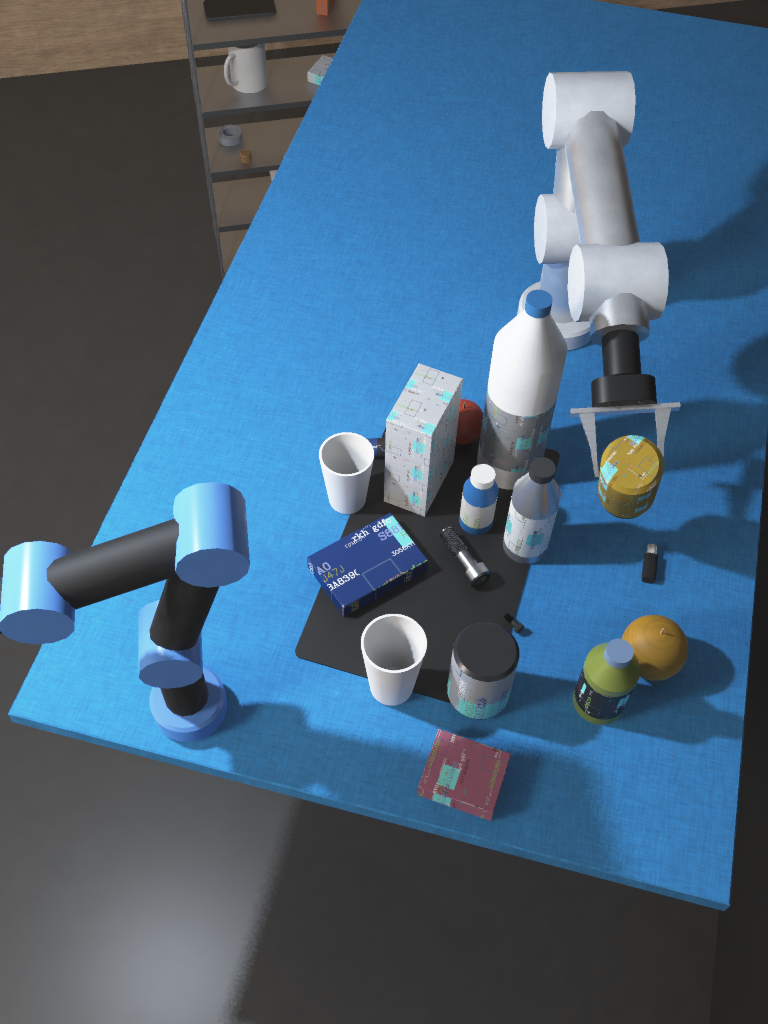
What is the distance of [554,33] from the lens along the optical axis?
2077mm

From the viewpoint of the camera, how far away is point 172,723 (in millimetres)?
1233

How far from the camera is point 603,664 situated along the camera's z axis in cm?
120.1

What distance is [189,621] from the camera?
3.481 ft

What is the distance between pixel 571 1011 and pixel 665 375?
3.694 feet

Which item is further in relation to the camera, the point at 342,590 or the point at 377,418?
the point at 377,418

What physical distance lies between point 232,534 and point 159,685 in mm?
267

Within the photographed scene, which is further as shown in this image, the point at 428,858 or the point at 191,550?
the point at 428,858

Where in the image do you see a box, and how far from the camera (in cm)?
(421, 438), 130.7 cm

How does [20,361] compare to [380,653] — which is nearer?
[380,653]

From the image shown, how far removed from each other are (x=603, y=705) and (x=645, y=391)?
36.7cm

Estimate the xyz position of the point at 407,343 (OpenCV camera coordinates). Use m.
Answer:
(0.035, -0.251, 1.617)

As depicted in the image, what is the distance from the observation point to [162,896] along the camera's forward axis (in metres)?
2.005

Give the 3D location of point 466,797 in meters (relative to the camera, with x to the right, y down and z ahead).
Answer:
(0.091, 0.315, 1.198)

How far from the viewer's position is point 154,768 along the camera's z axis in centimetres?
214.4

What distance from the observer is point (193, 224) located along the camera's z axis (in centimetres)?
303.9

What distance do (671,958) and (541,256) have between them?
1.284 m

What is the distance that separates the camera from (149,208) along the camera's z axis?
3073 mm
